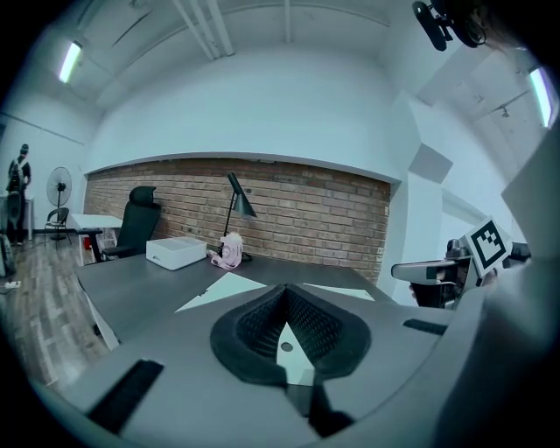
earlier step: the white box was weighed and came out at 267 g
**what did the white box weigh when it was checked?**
267 g

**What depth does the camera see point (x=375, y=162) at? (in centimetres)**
I'd say 73.4 centimeters.

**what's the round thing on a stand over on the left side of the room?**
it's a standing fan.

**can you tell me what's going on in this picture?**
it's a wide fisheye view from a gripper over a dark table, with a white box, a lamp and a pink crumpled item on it, in a room with a brick wall and an office chair.

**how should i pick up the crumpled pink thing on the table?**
pinch it gently and lift

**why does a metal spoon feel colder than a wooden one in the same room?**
metal conducts heat away from your hand faster than wood does.

